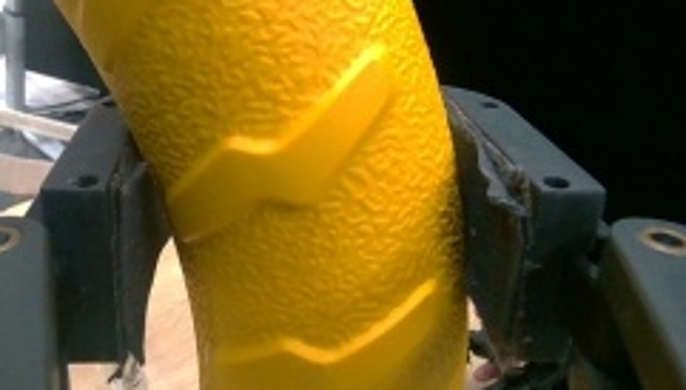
distance from camera to point (408, 175)?

Roughly 8.6 centimeters from the viewpoint.

Quick one: depth of point (197, 138)?

Roughly 7.7 centimeters.

Distance of point (656, 123) relative to point (101, 277)?

Best guess: 118.0 centimeters.

Need depth of point (656, 123) from the camera.

Roughly 111.2 centimeters from the viewpoint.

Find the distance between point (260, 35) and the camera.

Close to 7.3 centimeters.

Can you tell if point (317, 348) is more than 10 centimeters away from the camera? (Y/N)

N

